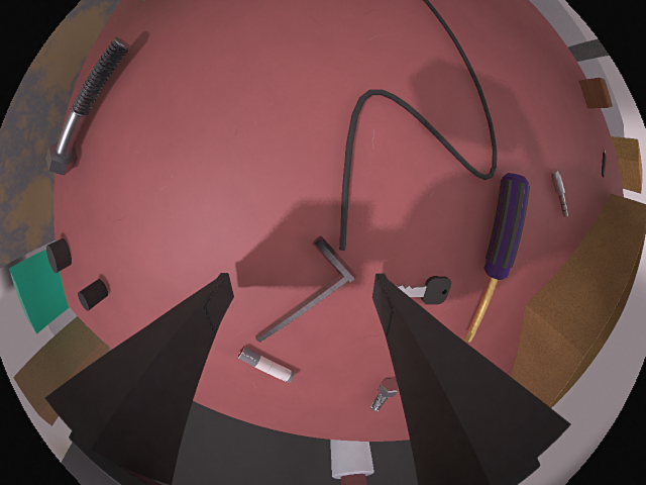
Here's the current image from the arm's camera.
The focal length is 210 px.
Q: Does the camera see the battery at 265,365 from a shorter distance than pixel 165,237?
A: no
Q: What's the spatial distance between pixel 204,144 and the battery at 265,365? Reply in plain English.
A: The 3D distance between pixel 204,144 and the battery at 265,365 comes to 15.0 centimeters.
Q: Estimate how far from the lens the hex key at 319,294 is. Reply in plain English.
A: The hex key at 319,294 lies at roughly 11.9 centimeters from the camera.
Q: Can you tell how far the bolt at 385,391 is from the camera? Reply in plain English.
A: The bolt at 385,391 sits 14.1 centimeters from the camera.
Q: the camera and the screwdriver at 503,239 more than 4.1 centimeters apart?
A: yes
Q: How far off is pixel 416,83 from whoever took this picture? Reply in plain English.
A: In camera coordinates, pixel 416,83 has a depth of 8.8 centimeters.
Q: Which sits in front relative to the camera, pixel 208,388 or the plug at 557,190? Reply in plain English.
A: Of the plug at 557,190 and pixel 208,388, the one nearer the lens is the plug at 557,190.
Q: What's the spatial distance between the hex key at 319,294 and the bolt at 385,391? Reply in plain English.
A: Straight-line distance, the hex key at 319,294 to the bolt at 385,391: 11.0 centimeters.
